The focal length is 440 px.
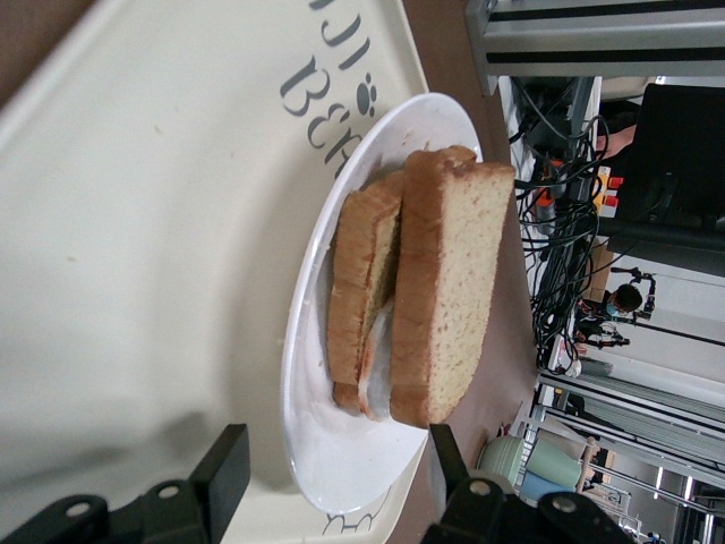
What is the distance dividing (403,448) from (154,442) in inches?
7.15

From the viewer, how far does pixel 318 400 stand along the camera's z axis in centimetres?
22.1

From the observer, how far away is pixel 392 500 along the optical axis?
373 mm

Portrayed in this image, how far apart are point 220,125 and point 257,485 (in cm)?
16.0

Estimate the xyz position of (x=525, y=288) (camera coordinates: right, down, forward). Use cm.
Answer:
(27.8, 2.0, 76.6)

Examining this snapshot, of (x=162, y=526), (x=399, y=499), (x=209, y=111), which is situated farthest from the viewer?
(x=399, y=499)

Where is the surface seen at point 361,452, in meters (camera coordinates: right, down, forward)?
(-0.002, 0.101, 0.252)

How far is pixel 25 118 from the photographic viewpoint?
3.92 inches

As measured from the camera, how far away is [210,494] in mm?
119

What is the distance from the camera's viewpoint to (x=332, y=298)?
200 mm

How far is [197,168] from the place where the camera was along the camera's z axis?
0.142 m

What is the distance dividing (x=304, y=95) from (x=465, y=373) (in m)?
0.178

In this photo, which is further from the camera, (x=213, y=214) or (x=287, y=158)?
(x=287, y=158)

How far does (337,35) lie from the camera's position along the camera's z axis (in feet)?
0.615

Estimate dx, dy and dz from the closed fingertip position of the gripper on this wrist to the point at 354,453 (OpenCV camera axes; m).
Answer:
(0.004, 0.037, 0.080)

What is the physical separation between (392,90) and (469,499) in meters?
0.203

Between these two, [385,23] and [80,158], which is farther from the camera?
[385,23]

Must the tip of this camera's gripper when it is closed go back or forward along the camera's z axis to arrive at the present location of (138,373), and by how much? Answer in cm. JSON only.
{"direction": "back", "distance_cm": 2.6}

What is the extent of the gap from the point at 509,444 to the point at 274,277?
0.687 meters

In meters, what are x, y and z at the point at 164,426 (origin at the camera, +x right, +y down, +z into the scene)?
(-0.070, 0.052, 0.151)

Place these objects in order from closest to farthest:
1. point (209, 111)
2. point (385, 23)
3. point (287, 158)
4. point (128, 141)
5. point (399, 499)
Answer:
1. point (128, 141)
2. point (209, 111)
3. point (287, 158)
4. point (385, 23)
5. point (399, 499)

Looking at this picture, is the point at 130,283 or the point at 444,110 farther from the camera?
the point at 444,110

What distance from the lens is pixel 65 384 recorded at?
11.9 cm

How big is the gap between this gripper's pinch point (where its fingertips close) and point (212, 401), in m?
0.051

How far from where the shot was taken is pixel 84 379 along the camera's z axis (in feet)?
0.406

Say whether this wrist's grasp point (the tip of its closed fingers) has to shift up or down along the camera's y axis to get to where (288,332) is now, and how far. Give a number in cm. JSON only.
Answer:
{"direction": "up", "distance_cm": 4.3}

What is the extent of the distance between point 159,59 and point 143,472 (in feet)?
0.431
